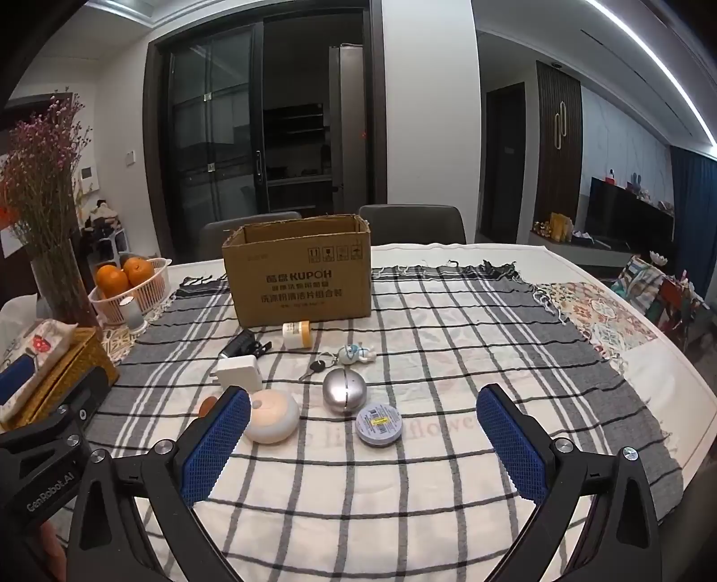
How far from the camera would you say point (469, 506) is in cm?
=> about 19cm
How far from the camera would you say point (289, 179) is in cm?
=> about 313cm
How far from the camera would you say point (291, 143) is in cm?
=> about 303cm
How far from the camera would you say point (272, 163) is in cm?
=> about 315cm
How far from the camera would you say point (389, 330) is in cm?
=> about 44cm
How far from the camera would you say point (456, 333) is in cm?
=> about 43cm
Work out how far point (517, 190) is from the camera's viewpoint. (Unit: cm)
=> about 260cm
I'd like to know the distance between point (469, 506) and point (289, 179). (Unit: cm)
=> about 359cm
